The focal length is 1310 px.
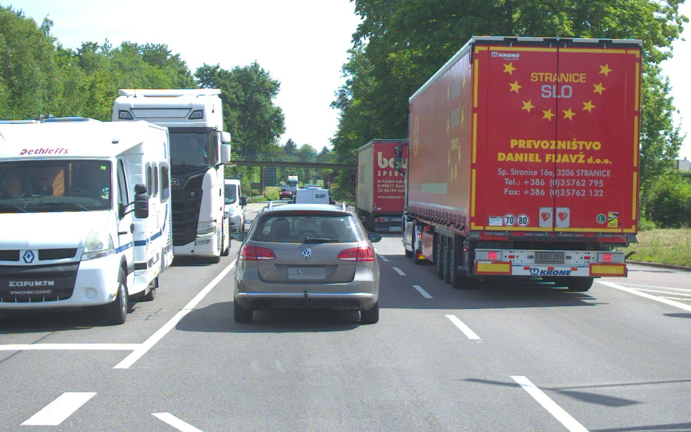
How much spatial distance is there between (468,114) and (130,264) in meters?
8.28

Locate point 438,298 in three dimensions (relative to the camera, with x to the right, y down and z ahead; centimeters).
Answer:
(149, 132, 2102)

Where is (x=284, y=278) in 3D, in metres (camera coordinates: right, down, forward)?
(-0.68, 0.70, 14.69)

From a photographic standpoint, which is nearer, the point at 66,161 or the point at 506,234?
the point at 66,161

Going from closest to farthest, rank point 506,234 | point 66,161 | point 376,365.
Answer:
point 376,365, point 66,161, point 506,234

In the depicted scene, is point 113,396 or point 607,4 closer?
point 113,396

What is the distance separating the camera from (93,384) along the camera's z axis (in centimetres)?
1098

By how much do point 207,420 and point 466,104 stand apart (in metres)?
13.6

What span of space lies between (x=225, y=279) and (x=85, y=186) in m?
5.55

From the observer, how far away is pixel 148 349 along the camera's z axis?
533 inches

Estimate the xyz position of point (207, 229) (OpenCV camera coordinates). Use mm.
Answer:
(-3001, 282, 28516)

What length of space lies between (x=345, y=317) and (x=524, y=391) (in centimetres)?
418

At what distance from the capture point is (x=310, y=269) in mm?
14672

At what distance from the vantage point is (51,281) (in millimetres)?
15001

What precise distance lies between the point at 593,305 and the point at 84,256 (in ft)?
28.2

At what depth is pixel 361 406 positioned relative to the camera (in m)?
9.94

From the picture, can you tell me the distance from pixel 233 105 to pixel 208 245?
4046 mm

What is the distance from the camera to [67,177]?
19.7m

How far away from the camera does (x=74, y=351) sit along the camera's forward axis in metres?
13.4

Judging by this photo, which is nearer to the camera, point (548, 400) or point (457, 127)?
point (548, 400)

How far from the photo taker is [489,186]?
757 inches

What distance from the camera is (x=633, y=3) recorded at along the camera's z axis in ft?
185

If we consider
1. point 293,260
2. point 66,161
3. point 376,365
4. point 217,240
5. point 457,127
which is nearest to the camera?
point 376,365
